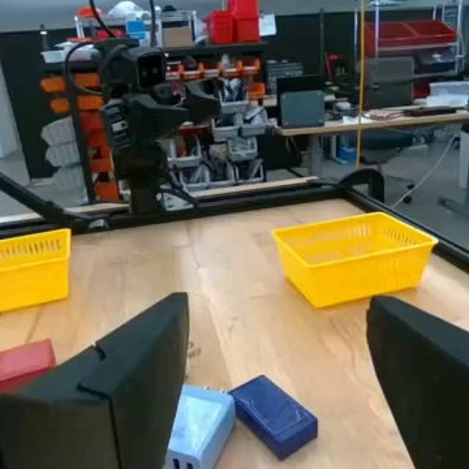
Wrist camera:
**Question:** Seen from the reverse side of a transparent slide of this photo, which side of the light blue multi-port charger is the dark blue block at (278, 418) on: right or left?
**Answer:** left

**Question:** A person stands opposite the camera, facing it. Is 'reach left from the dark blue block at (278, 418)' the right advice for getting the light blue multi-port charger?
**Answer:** no

